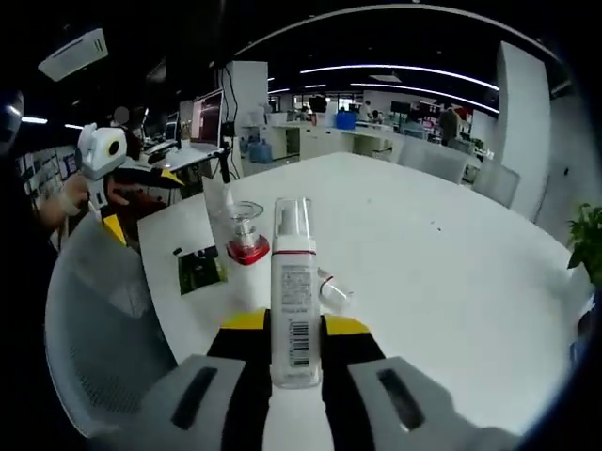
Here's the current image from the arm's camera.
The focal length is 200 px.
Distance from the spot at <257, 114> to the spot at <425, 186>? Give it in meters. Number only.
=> 3.962
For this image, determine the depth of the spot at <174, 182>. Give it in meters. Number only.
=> 0.284
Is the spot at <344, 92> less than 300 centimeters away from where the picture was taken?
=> no
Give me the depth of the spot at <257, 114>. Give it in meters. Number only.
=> 3.666
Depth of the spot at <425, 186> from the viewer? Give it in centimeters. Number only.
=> 69.2
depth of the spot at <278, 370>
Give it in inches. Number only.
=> 3.3
